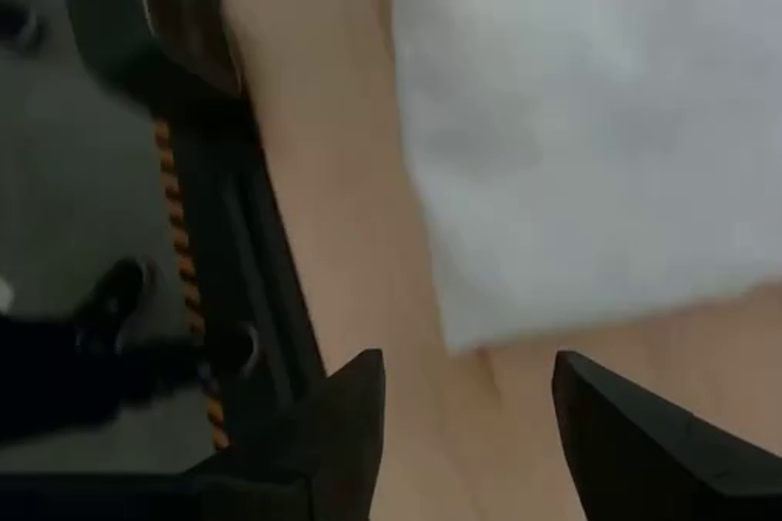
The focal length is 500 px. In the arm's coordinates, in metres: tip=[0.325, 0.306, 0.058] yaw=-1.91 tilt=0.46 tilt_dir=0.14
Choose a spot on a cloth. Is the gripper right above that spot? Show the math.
Cloth: pixel (657, 144)
Where the gripper would land: (494, 342)
Gap right in the image ≈ 0.054 m
Gap up in the image ≈ 0.067 m
Image right, in the arm's axes = (cos(yaw), sin(yaw)) = (cos(-1.91), sin(-1.91)) = (-0.333, -0.943)
Image up, in the arm's axes = (-sin(yaw), cos(yaw)) = (0.943, -0.333)
Move = gap right · image right + gap up · image up = 0.054 · (-0.333, -0.943) + 0.067 · (0.943, -0.333) = (0.045, -0.073) m
New position = tip + move = (0.325, 0.306) + (0.045, -0.073) = (0.370, 0.233) m
Length of the move = √(0.045² + (-0.073)²) = 0.086 m
Lined up (within 0.02 m)? 0.086 ≥ 0.02, so no
